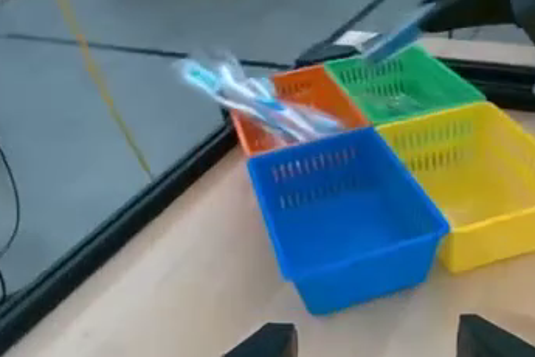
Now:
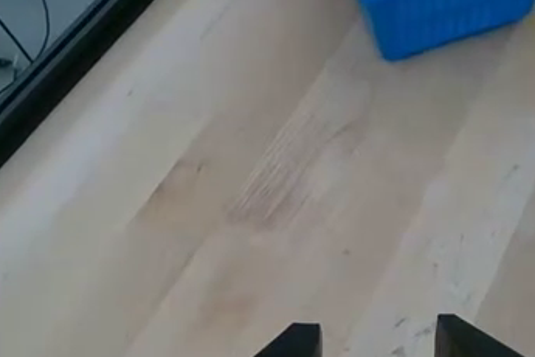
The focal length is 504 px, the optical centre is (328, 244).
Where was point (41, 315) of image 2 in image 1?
out of view
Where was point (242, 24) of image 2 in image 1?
[194, 275]
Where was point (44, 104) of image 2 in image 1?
[5, 344]
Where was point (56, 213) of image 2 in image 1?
out of view
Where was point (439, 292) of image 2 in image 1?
out of view
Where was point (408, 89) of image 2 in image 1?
[329, 340]
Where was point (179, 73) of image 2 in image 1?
[134, 318]
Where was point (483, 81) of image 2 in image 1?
[390, 335]
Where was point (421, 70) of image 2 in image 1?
[340, 323]
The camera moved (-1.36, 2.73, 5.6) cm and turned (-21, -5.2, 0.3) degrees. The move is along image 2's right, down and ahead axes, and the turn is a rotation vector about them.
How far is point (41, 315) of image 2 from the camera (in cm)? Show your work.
Match in image 1: out of view, so can't triangulate
Depth by eye ~ 26.4 cm
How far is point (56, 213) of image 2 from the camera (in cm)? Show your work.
Match in image 1: out of view, so can't triangulate
Depth by eye ~ 29.5 cm
